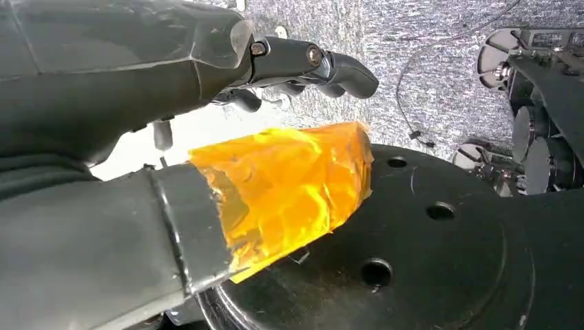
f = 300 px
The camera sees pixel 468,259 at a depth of 3.4 in.
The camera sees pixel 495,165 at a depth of 22.7 in.
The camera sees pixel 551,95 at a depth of 11.2 in.
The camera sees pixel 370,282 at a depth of 3.3 in.
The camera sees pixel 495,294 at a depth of 3.1 in.
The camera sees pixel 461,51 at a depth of 21.8 in.
